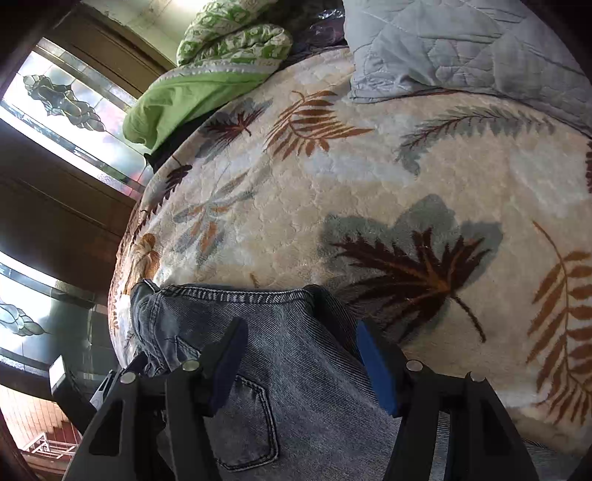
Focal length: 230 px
point (430, 344) camera distance (mm)	128
the jeans at pixel (281, 370) camera distance (mm)	156
point (276, 189) camera distance (mm)	240
point (272, 97) camera distance (mm)	319
